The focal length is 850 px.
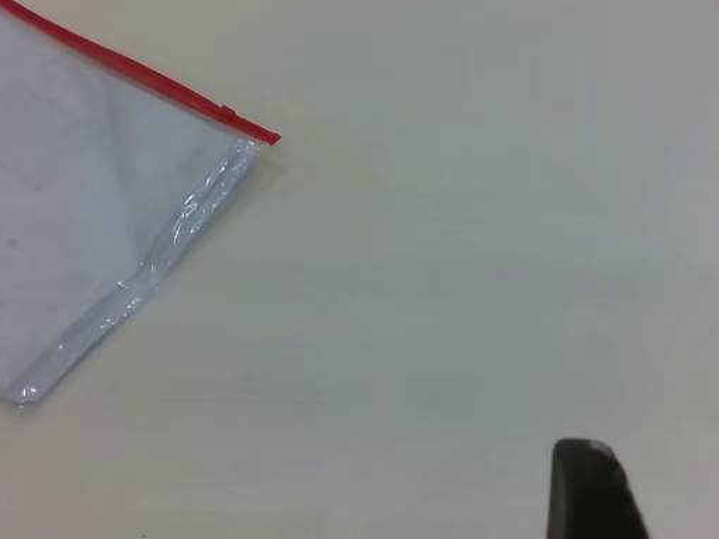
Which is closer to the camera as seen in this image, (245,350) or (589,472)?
(589,472)

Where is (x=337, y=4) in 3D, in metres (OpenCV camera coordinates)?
(-0.017, -0.206, 0.665)

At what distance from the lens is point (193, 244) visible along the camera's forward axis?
1.819 feet

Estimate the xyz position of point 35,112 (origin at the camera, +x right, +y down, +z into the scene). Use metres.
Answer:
(-0.227, -0.110, 0.613)

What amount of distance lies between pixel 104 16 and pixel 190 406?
1.088 feet

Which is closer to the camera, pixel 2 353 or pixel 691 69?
pixel 2 353

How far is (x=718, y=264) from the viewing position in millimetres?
542

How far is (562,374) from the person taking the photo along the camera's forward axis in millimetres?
505

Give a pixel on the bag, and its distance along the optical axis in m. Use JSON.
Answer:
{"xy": [72, 216], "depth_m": 0.567}

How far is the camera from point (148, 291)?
1.762 feet

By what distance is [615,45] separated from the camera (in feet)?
2.10

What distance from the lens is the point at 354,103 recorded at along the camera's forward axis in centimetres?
61.4

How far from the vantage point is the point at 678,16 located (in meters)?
0.65

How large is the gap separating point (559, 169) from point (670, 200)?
0.248 ft

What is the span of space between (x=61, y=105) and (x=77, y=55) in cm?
4.8

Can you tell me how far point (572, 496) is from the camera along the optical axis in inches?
4.06

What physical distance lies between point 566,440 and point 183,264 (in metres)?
0.26

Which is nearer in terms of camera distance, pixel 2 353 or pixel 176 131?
pixel 2 353
